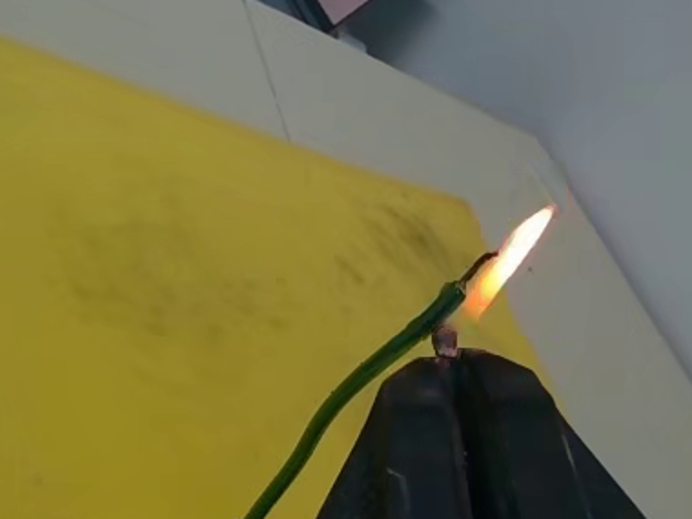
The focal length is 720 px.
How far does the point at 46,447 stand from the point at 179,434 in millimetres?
48

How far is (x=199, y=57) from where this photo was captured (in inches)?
19.13

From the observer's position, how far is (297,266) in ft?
1.227

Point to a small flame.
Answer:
(505, 259)

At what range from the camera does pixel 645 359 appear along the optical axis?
23.80 inches

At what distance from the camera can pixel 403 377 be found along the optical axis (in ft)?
0.277

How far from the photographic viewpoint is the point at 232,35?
21.18 inches

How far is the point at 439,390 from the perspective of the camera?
82 millimetres

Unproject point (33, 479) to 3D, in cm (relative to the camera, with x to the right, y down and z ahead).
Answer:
(-9.5, 6.8, 21.8)

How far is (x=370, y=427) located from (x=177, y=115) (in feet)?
1.156

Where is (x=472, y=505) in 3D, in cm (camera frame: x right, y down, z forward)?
(1.3, 2.5, 7.1)

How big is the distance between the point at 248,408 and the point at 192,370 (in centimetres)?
2.7

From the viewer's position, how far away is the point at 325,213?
42.5 cm

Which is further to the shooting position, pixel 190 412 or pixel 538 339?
pixel 538 339

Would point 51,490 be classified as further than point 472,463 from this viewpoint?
Yes

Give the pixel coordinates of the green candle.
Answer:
(354,388)

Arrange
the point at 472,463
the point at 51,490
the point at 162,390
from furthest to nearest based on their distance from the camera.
the point at 162,390 > the point at 51,490 > the point at 472,463

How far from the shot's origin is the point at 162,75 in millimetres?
442

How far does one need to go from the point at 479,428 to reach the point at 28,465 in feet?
0.616
